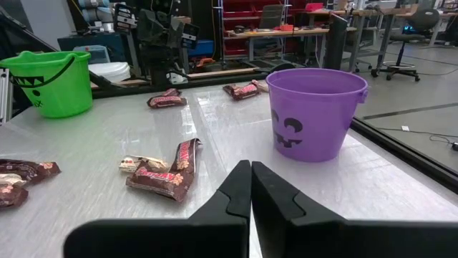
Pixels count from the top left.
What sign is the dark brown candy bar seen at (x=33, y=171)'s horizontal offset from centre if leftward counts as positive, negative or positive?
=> Positive
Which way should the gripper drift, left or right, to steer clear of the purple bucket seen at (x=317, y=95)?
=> Left
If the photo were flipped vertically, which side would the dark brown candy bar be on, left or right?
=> Left
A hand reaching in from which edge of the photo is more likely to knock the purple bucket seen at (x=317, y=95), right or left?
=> Right
